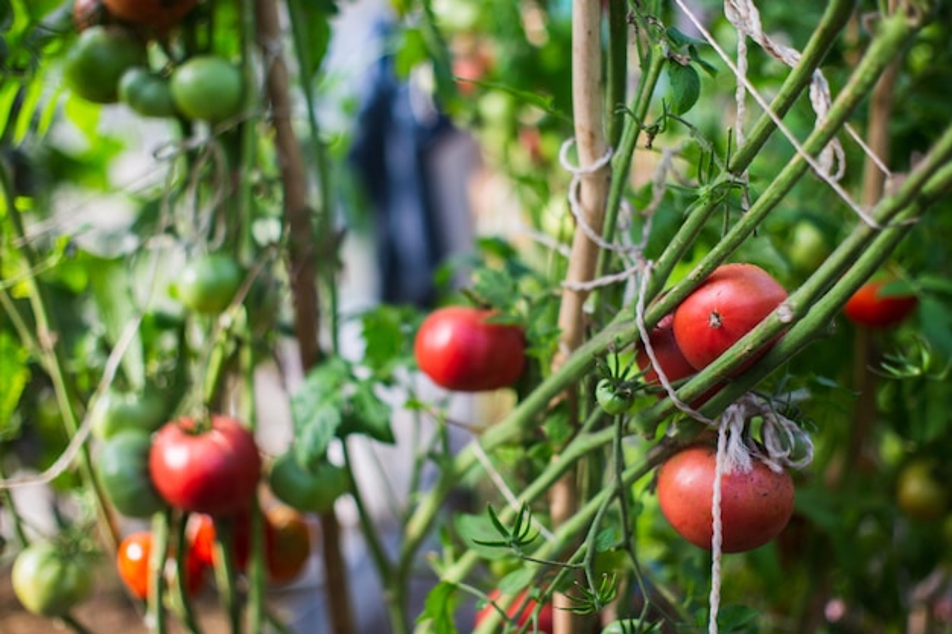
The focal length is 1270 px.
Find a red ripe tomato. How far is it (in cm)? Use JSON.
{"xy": [738, 500], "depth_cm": 66.4}
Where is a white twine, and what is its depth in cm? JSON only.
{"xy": [654, 356], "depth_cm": 66.6}
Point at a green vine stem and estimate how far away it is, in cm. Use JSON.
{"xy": [764, 330], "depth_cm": 63.1}
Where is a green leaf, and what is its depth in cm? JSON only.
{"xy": [318, 409], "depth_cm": 87.3}
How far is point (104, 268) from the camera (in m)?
1.056
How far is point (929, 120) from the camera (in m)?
1.120
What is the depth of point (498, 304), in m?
0.828
